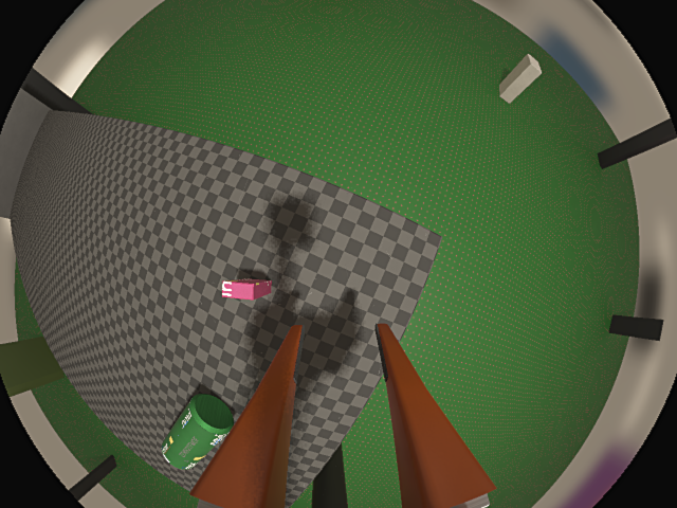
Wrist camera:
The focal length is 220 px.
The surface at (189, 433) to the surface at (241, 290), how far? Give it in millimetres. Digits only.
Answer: 176
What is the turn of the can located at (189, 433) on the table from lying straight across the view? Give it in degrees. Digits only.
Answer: 51
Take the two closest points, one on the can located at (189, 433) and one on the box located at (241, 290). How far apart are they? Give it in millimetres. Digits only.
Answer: 130
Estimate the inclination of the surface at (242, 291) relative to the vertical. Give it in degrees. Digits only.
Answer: 90
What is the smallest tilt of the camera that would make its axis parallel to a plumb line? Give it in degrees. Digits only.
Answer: 5
